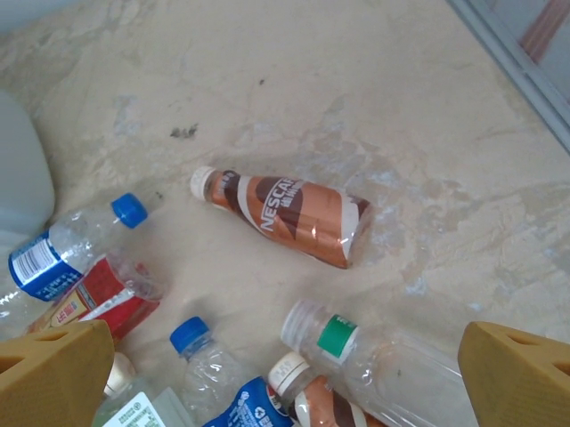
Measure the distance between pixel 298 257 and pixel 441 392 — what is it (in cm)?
14.8

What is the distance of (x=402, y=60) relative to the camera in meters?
0.361

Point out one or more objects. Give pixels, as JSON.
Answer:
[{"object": "green band", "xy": [337, 336]}]

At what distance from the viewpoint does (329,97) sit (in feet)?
1.187

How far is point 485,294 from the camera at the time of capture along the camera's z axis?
0.927 feet

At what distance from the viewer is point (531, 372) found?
0.067 m

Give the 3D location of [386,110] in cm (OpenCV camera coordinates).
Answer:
(10.3, -10.0, 34.7)

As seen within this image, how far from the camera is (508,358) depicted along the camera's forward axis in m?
0.074

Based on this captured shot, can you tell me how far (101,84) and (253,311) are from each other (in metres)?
0.327

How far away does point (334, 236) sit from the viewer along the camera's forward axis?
0.832 ft

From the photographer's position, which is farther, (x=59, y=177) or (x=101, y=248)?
(x=59, y=177)

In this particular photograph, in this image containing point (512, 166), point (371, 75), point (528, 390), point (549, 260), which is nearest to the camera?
point (528, 390)

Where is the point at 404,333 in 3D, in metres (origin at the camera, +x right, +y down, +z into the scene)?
(0.085, 0.085, 0.244)

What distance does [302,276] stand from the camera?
311 mm

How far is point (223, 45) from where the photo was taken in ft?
1.331

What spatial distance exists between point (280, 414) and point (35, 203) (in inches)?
11.56

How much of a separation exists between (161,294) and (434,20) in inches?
15.36

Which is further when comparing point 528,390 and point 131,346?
point 131,346
